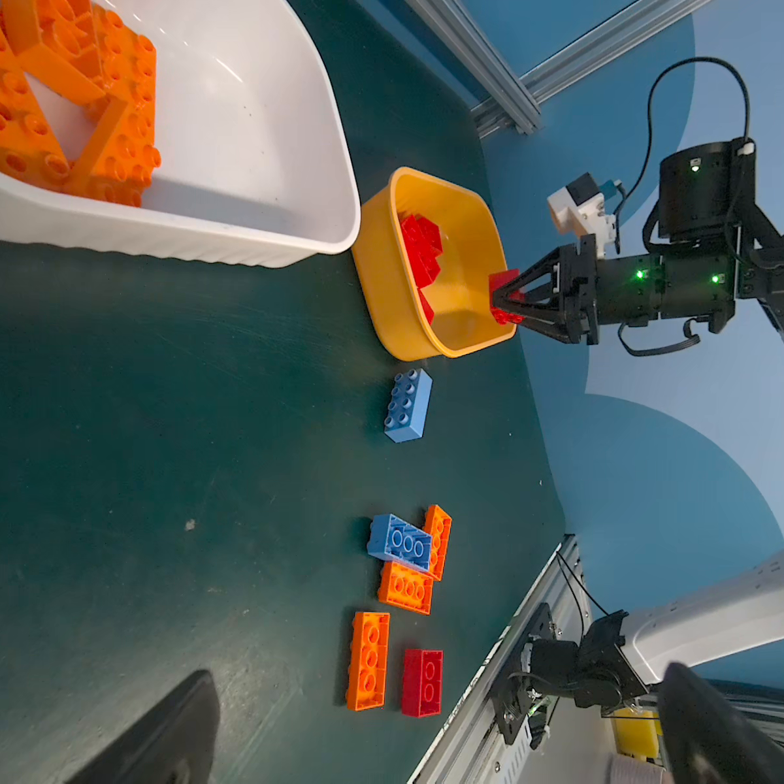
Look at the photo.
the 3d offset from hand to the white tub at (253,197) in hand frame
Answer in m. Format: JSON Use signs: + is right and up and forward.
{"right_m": -0.136, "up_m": 0.077, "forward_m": 0.290}
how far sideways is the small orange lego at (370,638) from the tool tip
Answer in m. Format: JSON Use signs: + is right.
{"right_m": -0.054}
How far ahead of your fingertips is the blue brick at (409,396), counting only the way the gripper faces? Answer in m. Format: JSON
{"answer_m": 0.312}
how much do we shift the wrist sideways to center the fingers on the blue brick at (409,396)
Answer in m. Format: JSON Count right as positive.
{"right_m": -0.027}
